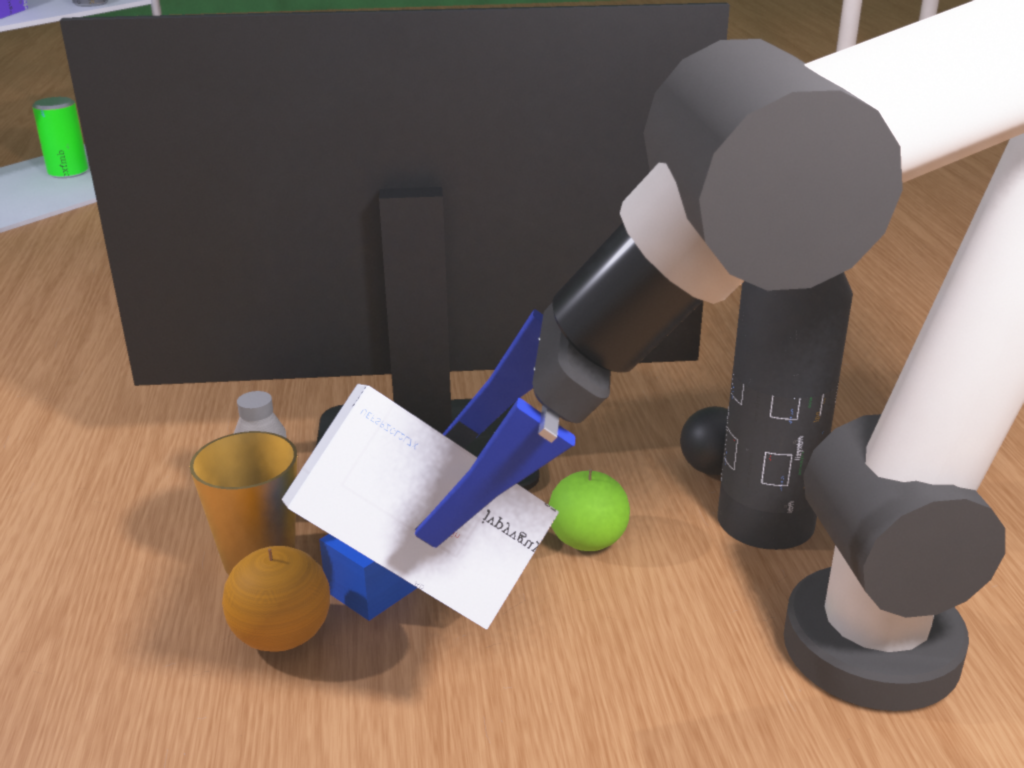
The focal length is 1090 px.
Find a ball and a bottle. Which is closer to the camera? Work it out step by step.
Ball: pixel (705, 439), depth ≈ 102.5 cm
Bottle: pixel (780, 408), depth ≈ 89.1 cm
Compare the depths: 89.1 < 102.5
Closer: bottle
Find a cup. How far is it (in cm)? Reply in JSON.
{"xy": [251, 506], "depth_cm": 87.7}
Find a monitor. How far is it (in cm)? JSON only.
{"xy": [365, 182], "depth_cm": 95.7}
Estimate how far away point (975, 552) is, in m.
0.74
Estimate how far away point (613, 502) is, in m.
0.93
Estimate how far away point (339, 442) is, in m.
0.69
